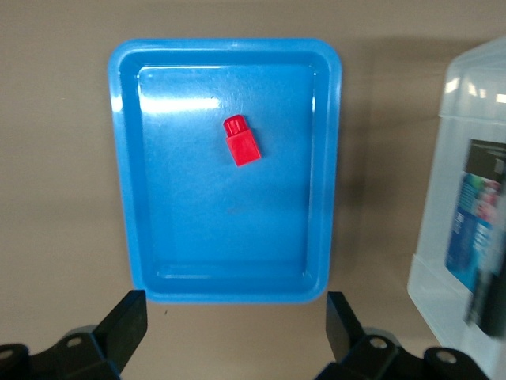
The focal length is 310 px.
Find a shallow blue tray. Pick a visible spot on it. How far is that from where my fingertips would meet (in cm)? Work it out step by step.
Where the fingertips would meet: at (236, 309), depth: about 16.4 cm
Shallow blue tray: at (220, 231), depth: about 42.3 cm
Forward = object depth - fingertip depth = 42.3 - 16.4 = 25.9 cm
Right of the fingertips: about -3.8 cm
Down from the fingertips: about -1.0 cm
Total distance = sqrt(forward^2 + right^2 + down^2) = sqrt(25.9^2 + (-3.8)^2 + (-1.0)^2) = 26.2 cm
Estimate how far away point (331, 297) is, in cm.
14.0
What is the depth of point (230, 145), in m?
0.365
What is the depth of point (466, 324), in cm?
28.5
